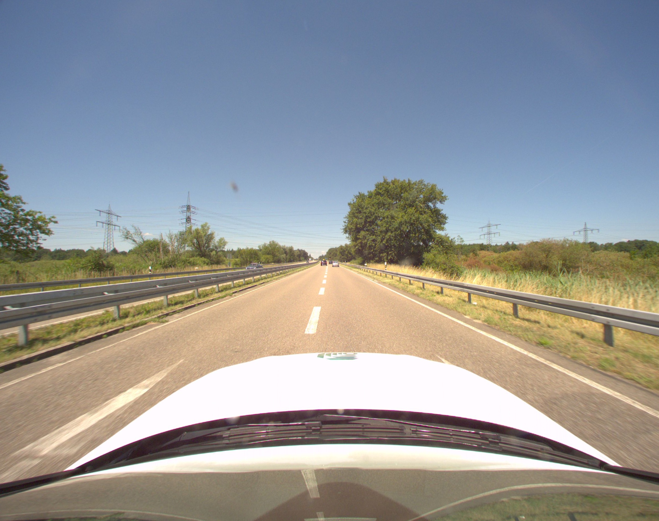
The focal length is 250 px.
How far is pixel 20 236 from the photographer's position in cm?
1816

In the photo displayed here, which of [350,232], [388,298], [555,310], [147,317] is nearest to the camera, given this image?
[555,310]

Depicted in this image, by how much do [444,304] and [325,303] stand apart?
402cm

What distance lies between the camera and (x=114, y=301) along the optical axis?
6264 millimetres

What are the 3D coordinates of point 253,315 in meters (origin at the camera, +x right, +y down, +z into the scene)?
(-2.30, 1.60, 7.03)

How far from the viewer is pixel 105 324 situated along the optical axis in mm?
6006

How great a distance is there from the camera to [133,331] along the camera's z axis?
5.65 metres

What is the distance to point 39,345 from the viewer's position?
4.47m

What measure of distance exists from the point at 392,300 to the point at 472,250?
41.3 meters

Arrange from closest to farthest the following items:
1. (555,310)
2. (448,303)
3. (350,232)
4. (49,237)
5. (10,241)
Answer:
1. (555,310)
2. (448,303)
3. (10,241)
4. (49,237)
5. (350,232)

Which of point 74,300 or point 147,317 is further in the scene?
point 147,317

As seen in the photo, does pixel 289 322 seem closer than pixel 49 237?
Yes

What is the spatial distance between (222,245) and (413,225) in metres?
47.7

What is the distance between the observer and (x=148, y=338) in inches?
195

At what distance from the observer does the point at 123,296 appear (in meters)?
6.54

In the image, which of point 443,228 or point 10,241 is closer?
point 10,241

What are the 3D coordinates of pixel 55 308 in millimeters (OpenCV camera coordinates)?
(-5617, 991, 4975)

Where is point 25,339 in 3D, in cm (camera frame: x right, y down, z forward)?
(-615, 158, 491)

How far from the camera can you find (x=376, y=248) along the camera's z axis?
4105 cm

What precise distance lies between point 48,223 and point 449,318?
29.1 meters

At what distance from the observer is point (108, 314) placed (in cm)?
703

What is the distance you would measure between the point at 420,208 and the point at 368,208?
30.7 feet

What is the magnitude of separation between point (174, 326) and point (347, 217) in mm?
48432
